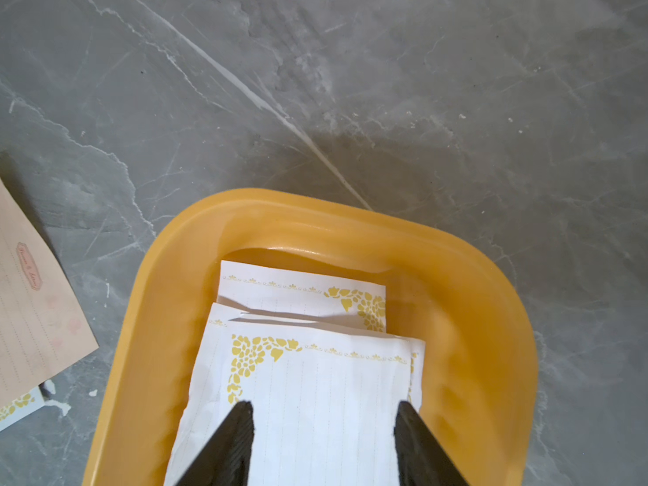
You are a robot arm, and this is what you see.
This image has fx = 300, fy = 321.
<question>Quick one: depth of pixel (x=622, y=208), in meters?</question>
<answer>0.188 meters.</answer>
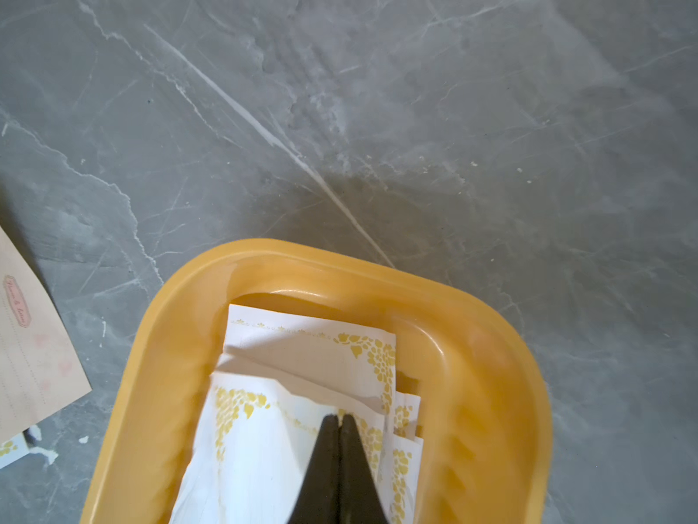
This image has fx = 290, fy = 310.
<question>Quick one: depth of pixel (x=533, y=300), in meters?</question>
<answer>0.190 meters.</answer>
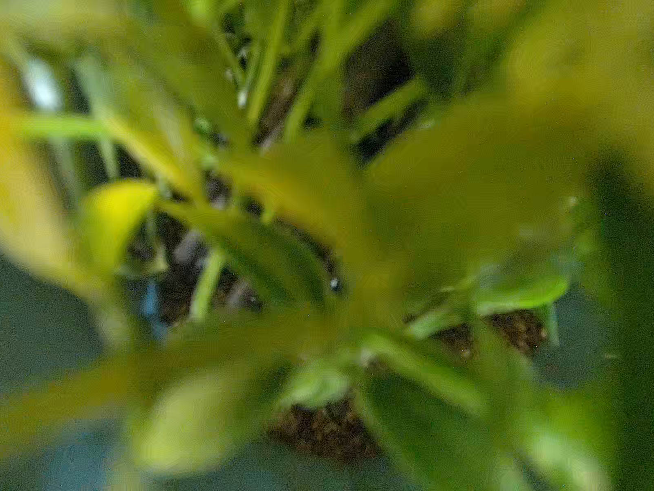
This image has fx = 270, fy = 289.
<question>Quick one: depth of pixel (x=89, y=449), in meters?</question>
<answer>0.110 meters.</answer>
